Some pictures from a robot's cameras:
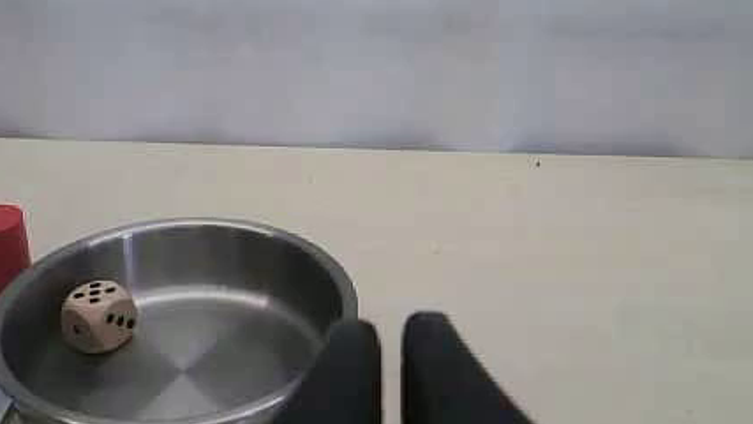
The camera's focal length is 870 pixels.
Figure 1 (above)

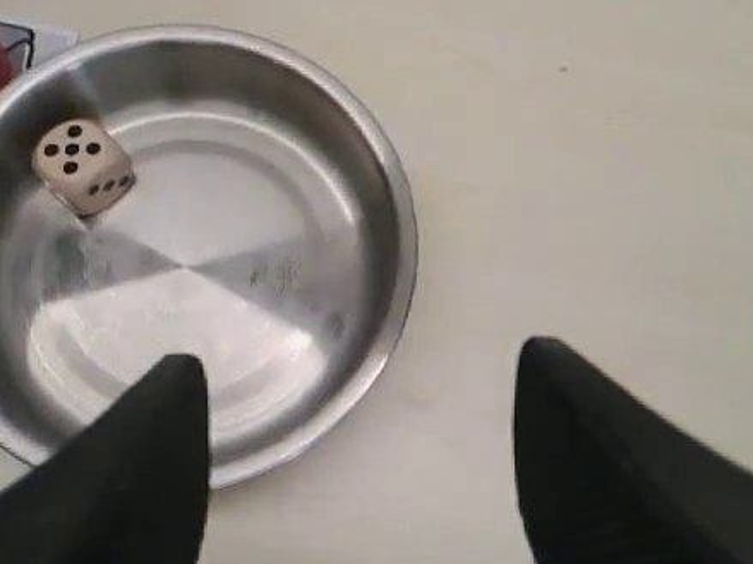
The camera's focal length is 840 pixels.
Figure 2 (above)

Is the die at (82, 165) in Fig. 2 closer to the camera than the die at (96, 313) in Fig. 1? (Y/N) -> Y.
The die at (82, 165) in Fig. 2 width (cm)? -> 3.9
